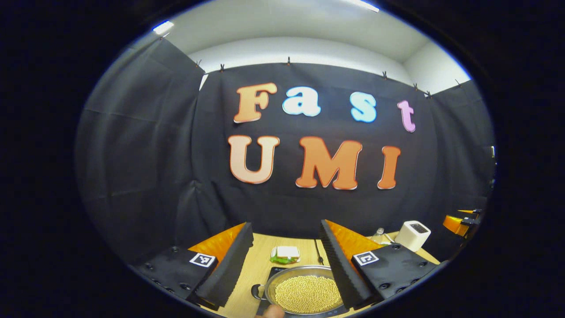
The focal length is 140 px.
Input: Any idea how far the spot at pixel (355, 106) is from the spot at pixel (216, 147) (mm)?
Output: Approx. 896 mm
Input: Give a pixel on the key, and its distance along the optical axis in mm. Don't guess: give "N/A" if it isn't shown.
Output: N/A
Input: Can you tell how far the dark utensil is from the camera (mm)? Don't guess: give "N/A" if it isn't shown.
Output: Approx. 658 mm
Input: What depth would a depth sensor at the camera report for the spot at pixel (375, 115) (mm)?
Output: Approx. 644 mm
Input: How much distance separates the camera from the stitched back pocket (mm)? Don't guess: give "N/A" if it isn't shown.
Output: N/A
